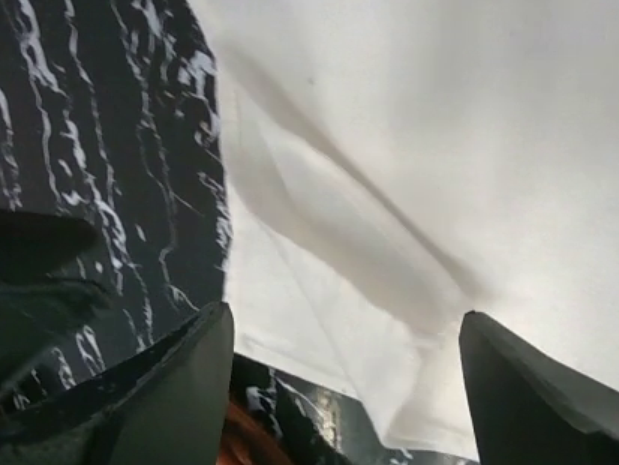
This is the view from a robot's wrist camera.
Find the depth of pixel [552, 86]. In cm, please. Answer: approximately 19.5 cm
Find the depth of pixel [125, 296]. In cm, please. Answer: approximately 39.4 cm
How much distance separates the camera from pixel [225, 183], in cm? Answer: approximately 30.4 cm
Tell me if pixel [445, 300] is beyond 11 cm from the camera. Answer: yes
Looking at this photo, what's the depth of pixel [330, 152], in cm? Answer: approximately 25.9 cm
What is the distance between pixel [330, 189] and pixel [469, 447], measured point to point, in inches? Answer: approximately 5.5 in
